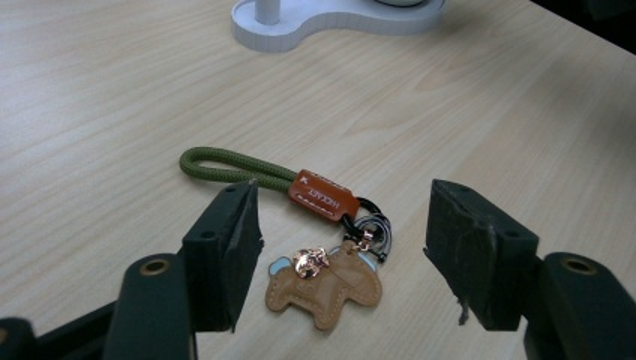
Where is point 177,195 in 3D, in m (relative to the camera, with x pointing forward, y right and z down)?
(0.178, -0.077, 0.008)

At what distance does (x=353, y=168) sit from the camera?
0.209 meters

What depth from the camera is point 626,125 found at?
28.7cm

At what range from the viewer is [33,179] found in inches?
6.69

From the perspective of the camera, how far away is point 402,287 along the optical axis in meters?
0.170

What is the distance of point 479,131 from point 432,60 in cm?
8.5

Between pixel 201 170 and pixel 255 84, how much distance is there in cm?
9.0

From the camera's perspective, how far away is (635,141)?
276mm

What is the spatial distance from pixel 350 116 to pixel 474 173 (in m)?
0.095

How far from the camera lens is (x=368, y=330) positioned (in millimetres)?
155

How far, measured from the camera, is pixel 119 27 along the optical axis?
9.79 inches

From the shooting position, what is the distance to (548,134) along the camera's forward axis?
262mm

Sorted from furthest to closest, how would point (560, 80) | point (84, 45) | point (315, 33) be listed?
point (560, 80) > point (315, 33) > point (84, 45)

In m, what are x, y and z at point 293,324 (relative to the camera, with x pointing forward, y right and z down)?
(0.152, -0.012, 0.067)

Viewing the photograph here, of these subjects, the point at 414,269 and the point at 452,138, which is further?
the point at 452,138

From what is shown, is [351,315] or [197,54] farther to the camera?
[197,54]

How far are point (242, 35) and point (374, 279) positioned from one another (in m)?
0.208

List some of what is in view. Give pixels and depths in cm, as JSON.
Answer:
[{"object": "keychain", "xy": [338, 278], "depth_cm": 16.2}]
